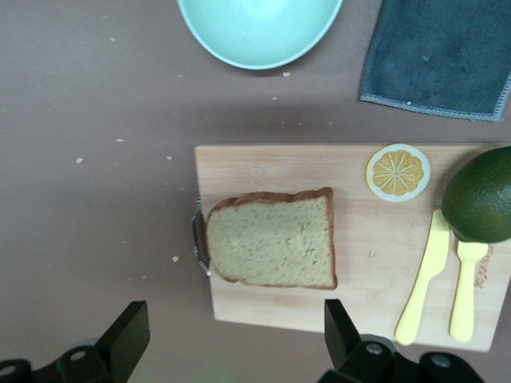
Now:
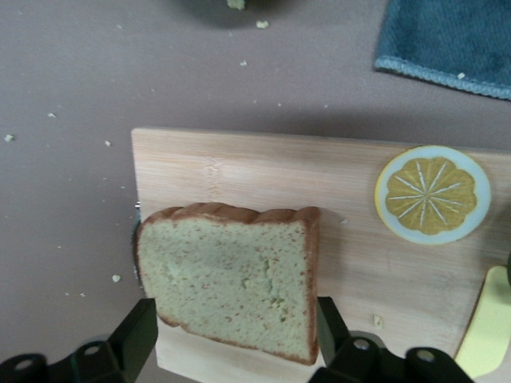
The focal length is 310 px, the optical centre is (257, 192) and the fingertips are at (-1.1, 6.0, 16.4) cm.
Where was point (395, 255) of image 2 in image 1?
[380, 211]
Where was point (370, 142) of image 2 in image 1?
[361, 144]
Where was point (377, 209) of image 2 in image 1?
[368, 184]
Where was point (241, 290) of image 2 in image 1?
[285, 247]
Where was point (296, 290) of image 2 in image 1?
[322, 240]
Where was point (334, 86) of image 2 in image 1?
[335, 110]
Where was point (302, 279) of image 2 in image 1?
[326, 233]
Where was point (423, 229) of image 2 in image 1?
[395, 193]
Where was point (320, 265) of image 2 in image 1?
[335, 223]
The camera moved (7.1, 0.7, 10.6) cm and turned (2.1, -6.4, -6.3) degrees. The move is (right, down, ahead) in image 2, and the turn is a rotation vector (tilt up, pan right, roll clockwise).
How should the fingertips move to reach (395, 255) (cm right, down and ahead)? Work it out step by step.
In image 1: (380, 211)
Lens distortion: small
Without the rotation = (380, 211) rotated by (-2.1, 6.4, 6.3) degrees = (419, 240)
Disparity in x = 419 - 395 = 24 px
Pixels from centre = 419 - 257 = 162 px
Depth = (focal length × move right - pixels from centre × move ahead) / disparity = (310 × 7.1 - 162 × 10.6) / 24 = (2201 - 1717.2) / 24 = 483.8 / 24 = 20.2 cm
Right of the camera = (x - centre x) × depth / focal length = (395 - 257) × 20.2 / 310 = 9.0 cm
Down from the camera = (y - centre y) × depth / focal length = (255 - 192) × 20.2 / 310 = 4.1 cm
Offset = (right, down, depth) - fingertips = (9.0, 4.1, 20.2) - (-1.1, 6.0, 16.4) = (10.1, -1.9, 3.8) cm
Is that point where the fingertips would close? no
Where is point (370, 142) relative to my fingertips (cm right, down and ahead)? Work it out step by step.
In image 1: (361, 144)
Lens distortion: small
Without the rotation = (361, 144) rotated by (-2.1, 6.4, 6.3) degrees = (405, 168)
Disparity in x = 405 - 370 = 35 px
Pixels from centre = 405 - 257 = 148 px
Depth = (focal length × move right - pixels from centre × move ahead) / disparity = (310 × 7.1 - 148 × 10.6) / 35 = (2201 - 1568.8) / 35 = 632.2 / 35 = 18.1 cm
Right of the camera = (x - centre x) × depth / focal length = (370 - 257) × 18.1 / 310 = 6.6 cm
Down from the camera = (y - centre y) × depth / focal length = (142 - 192) × 18.1 / 310 = -2.9 cm
Offset = (right, down, depth) - fingertips = (6.6, -2.9, 18.1) - (-1.1, 6.0, 16.4) = (7.7, -8.9, 1.7) cm
Is that point where the fingertips would close? no
